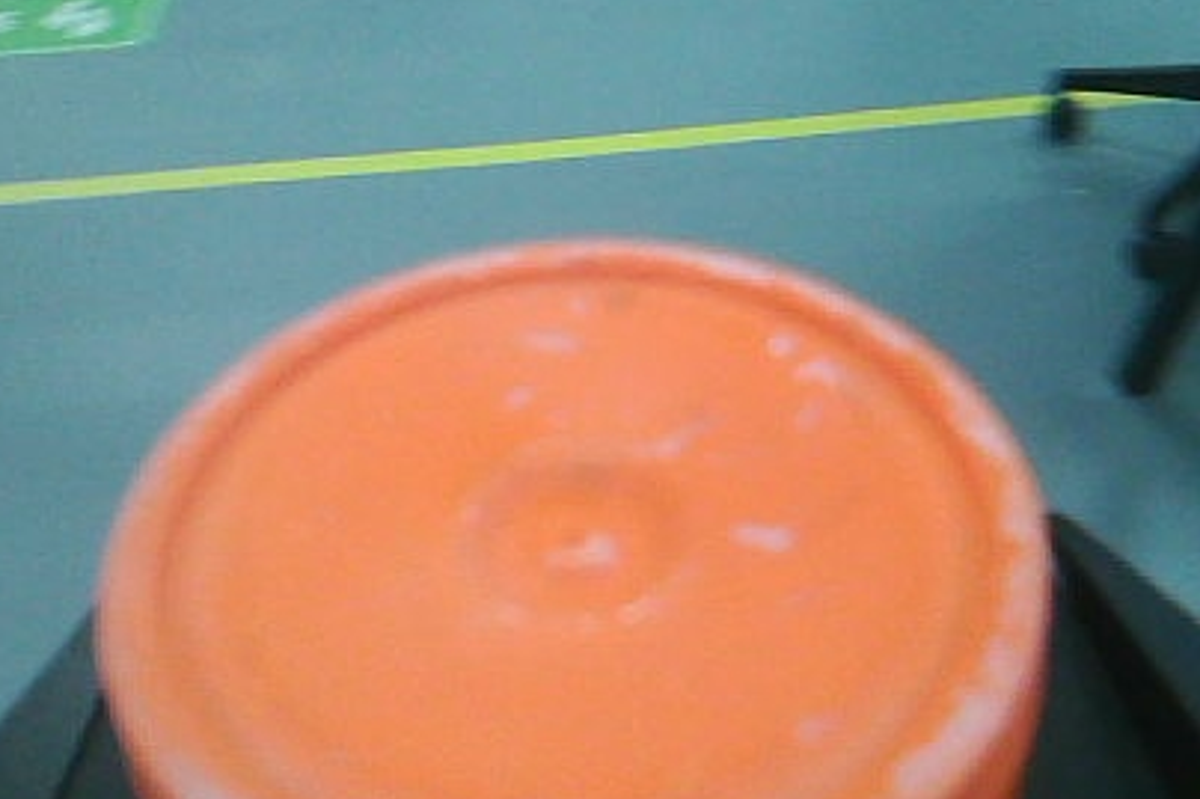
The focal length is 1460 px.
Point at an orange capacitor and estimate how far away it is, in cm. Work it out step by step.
Position in the image: (574, 580)
Endpoints: (99, 610), (1050, 610)
Size in the image = 1050 - 99 = 951 px
Physical size ≈ 4.8 cm
Distance from the camera = focal length * physical size / size in the image = 1460 * 4.8 / 951 = 7.4 cm
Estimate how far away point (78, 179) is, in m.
2.173
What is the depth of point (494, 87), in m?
2.365
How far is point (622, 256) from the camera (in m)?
0.099
